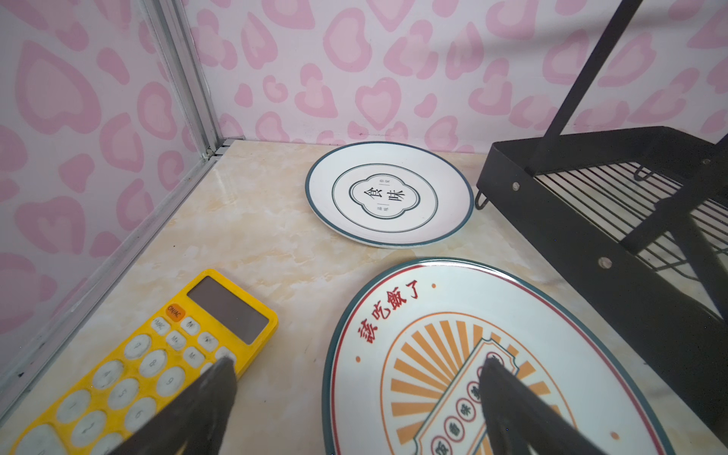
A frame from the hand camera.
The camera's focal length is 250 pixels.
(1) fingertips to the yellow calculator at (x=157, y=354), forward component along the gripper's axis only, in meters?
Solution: Counting only the direction the gripper points, the yellow calculator at (x=157, y=354) is ahead of the jaw tips by 0.060 m.
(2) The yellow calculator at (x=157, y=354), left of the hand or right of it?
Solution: To line up with the yellow calculator at (x=157, y=354), the gripper must shift left.
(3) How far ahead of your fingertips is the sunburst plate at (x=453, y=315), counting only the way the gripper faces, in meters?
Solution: The gripper's remaining advance to be level with the sunburst plate at (x=453, y=315) is 0.096 m.
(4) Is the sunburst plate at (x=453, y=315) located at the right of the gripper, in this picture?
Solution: yes
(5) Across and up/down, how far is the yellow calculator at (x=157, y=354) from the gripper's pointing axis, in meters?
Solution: To line the gripper up with the yellow calculator at (x=157, y=354) in its own frame, it should move 0.134 m left and 0.063 m down.
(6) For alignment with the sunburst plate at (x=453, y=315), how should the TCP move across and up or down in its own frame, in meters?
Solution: The sideways and vertical offset from the gripper's axis to the sunburst plate at (x=453, y=315) is 0.084 m right and 0.068 m down.
